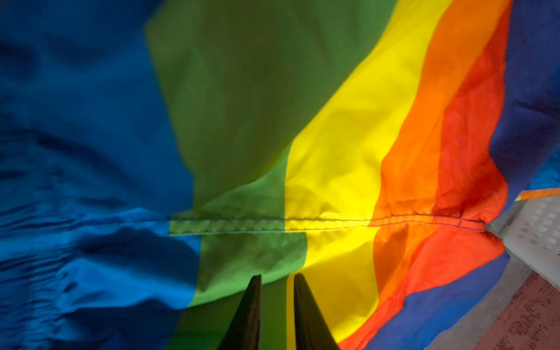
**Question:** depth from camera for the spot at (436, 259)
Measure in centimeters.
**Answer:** Close to 19.5 centimeters.

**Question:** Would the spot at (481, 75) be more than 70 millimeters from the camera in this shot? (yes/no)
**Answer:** yes

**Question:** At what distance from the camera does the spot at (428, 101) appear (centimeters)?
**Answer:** Roughly 12.4 centimeters.

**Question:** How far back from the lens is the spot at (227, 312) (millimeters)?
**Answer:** Close to 122 millimeters.

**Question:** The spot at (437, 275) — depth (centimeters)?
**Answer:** The spot at (437, 275) sits about 20.9 centimeters away.

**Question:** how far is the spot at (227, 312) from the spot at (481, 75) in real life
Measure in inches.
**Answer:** Looks like 8.8 inches.

